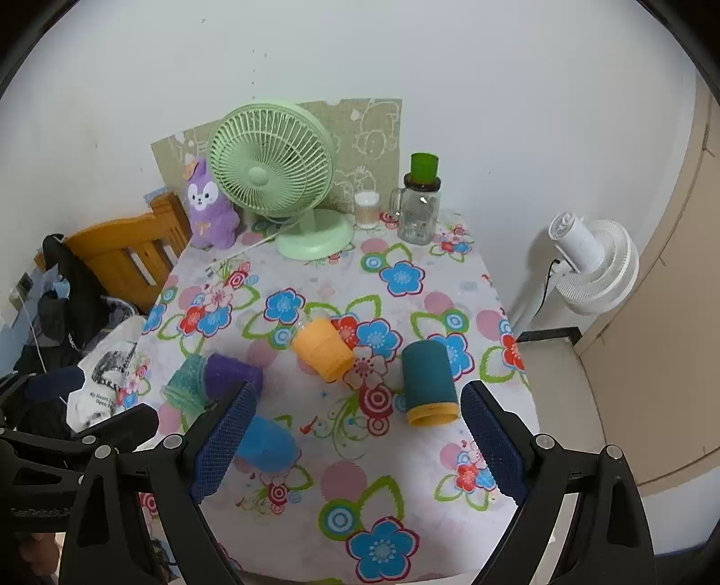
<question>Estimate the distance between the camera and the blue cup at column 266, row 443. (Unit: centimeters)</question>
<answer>Around 26.1 cm</answer>
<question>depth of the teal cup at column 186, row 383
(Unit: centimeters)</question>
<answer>Around 31.9 cm</answer>
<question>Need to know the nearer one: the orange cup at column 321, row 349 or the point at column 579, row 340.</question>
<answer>The orange cup at column 321, row 349</answer>
